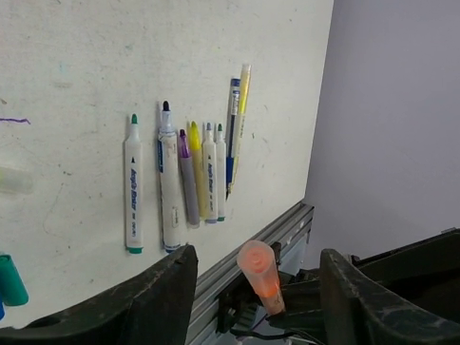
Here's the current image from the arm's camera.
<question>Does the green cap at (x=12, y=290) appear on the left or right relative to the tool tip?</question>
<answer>left</answer>
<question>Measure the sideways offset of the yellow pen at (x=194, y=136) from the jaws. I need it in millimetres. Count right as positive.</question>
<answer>-66</answer>
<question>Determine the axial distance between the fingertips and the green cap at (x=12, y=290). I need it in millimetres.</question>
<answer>17</answer>
